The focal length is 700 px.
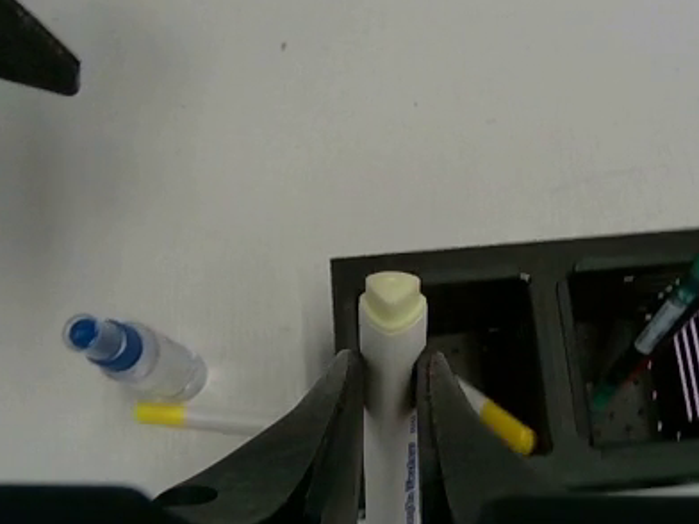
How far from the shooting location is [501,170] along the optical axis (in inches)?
17.83

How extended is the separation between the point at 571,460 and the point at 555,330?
0.05 meters

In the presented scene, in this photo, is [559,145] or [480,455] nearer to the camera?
[480,455]

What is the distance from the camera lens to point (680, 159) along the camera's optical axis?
44.2 cm

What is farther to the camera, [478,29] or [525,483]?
[478,29]

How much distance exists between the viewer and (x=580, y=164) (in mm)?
448

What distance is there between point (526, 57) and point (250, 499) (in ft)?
1.49

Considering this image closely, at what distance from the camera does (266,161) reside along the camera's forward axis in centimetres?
47.1

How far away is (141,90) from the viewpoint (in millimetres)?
497

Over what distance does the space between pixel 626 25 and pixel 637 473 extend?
0.34 metres

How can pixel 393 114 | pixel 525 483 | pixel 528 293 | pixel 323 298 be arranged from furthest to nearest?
pixel 393 114 > pixel 323 298 > pixel 528 293 > pixel 525 483

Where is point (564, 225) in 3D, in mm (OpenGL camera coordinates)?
(138, 23, -437)

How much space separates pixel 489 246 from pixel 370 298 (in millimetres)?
182

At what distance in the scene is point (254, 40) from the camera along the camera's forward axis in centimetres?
50.1

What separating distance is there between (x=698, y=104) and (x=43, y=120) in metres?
0.44

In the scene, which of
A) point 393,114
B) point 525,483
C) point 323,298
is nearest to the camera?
point 525,483

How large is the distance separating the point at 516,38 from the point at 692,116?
13.1 centimetres

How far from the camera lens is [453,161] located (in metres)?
0.46

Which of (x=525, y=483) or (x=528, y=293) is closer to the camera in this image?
(x=525, y=483)

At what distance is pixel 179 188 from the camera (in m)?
0.47

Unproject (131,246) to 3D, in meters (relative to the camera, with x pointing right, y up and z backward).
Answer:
(-0.138, 0.009, -0.463)

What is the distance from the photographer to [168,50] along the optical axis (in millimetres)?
505

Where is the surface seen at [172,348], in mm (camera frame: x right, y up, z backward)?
(-92, -46, -376)
